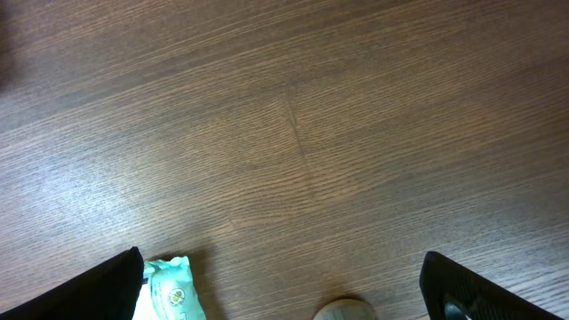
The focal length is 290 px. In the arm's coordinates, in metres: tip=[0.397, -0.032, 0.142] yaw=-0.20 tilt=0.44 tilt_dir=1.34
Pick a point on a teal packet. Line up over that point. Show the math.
Teal packet: pixel (176, 305)
Spot straight below the gripper: (280, 202)
Error right in the image ≈ -0.078 m
Error up in the image ≈ -0.074 m
Image right, in the arm's axes = (cos(yaw), sin(yaw)) = (cos(-0.20), sin(-0.20)) = (0.980, -0.199)
Image up, in the arm's axes = (-sin(yaw), cos(yaw)) = (0.199, 0.980)
Move = error right · image right + error up · image up = -0.078 · (0.980, -0.199) + (-0.074) · (0.199, 0.980) = (-0.091, -0.057) m
New position = tip + move = (0.397, -0.032) + (-0.091, -0.057) = (0.306, -0.089) m
Distance to move = √((-0.091)² + (-0.057)²) = 0.107 m
Lined up before moving (within 0.02 m)? 0.107 ≥ 0.02, so no
